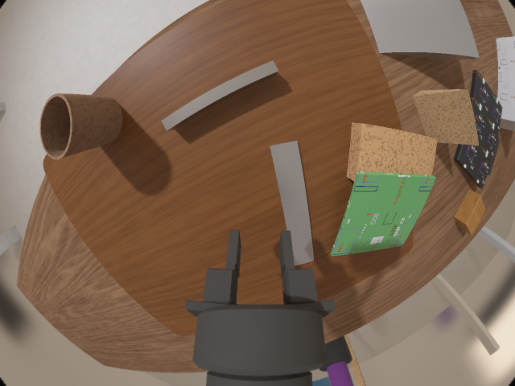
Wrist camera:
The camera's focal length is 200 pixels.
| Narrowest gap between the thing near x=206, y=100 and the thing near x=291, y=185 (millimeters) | 54 |
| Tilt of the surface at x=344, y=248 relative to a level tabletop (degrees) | 12 |
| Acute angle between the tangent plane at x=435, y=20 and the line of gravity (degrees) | 65 |
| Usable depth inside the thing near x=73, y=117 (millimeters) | 64 |
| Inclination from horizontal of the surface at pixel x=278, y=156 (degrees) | 0 |
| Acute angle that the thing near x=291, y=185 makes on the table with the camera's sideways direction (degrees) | 77 |
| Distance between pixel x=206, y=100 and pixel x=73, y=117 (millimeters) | 104 |
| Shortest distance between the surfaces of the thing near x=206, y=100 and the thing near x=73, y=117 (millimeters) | 54 |
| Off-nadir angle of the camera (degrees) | 21 |
